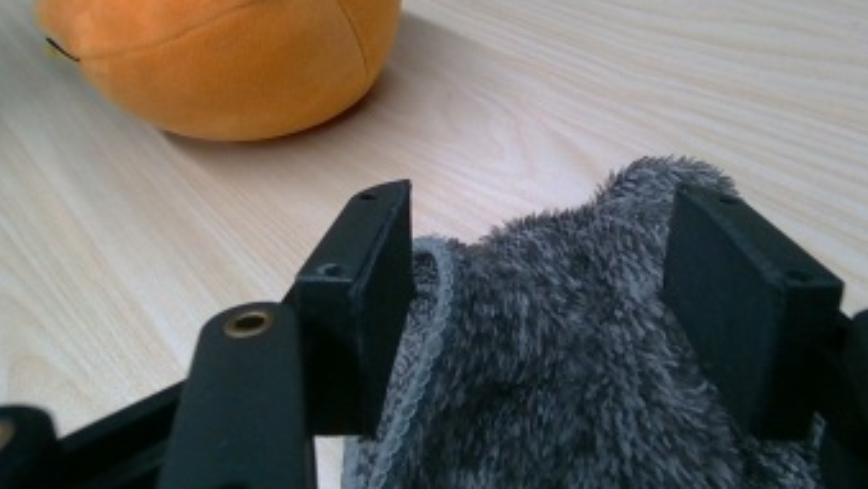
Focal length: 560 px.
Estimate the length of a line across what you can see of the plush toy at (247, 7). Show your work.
Physical span ≈ 15.0 cm
Endpoints: (37, 7), (398, 7)
Span in the image = 398 - 37 = 361 px
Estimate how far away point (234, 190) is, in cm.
22.6
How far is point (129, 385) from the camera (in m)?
0.17
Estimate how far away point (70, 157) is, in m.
0.26
